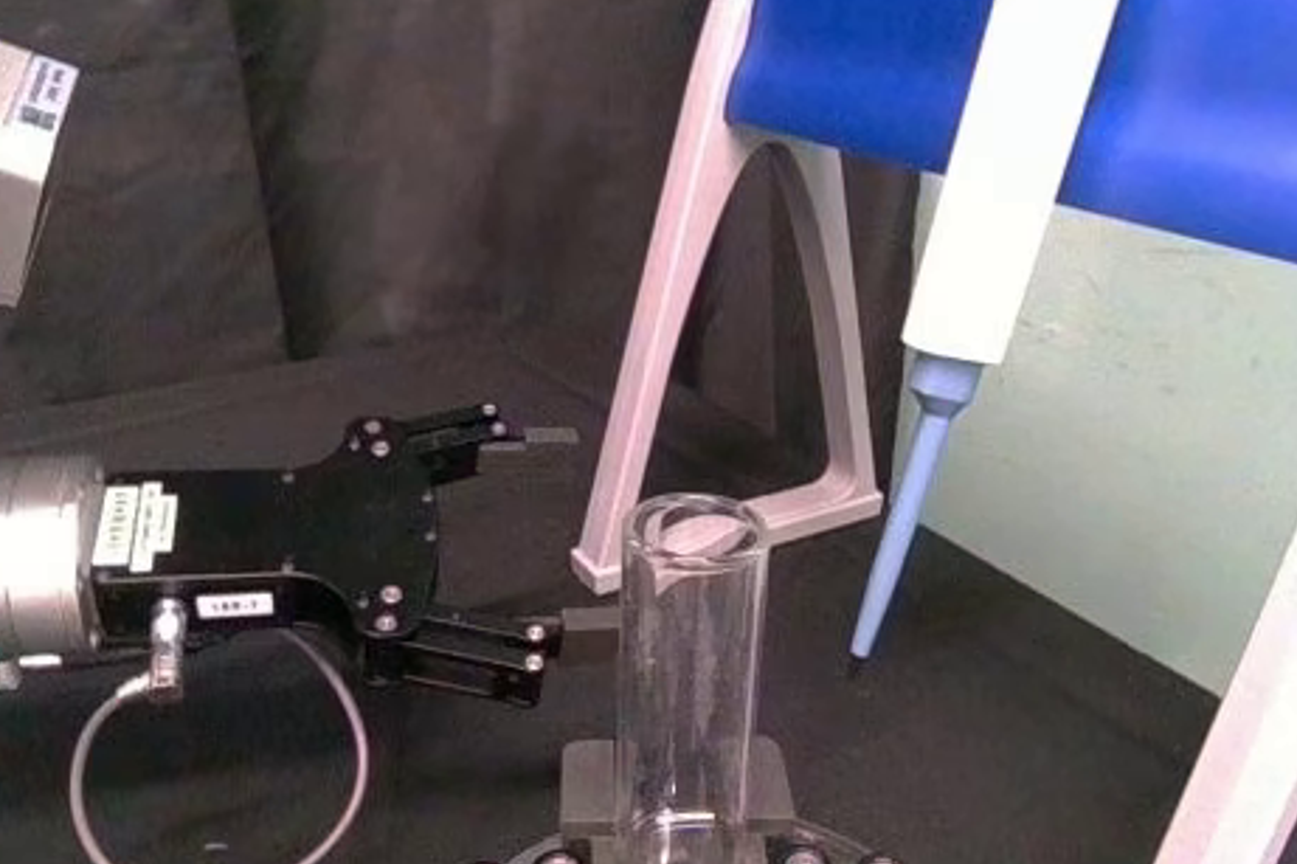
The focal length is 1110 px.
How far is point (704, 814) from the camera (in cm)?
14.2
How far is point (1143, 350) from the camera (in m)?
0.768
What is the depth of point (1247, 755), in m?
0.256
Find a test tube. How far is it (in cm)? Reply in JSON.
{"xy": [665, 795], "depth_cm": 14.1}
